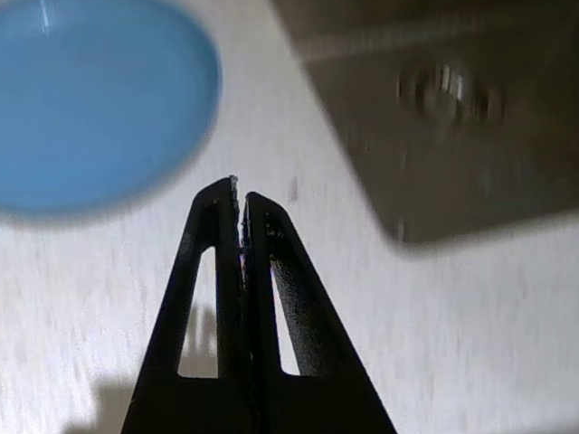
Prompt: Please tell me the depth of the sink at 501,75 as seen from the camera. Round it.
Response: Approx. 77 cm.

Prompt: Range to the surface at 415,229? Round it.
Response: Approx. 65 cm.

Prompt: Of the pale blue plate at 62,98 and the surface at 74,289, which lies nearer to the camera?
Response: The surface at 74,289.

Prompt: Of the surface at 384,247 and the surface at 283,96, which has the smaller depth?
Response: The surface at 384,247.

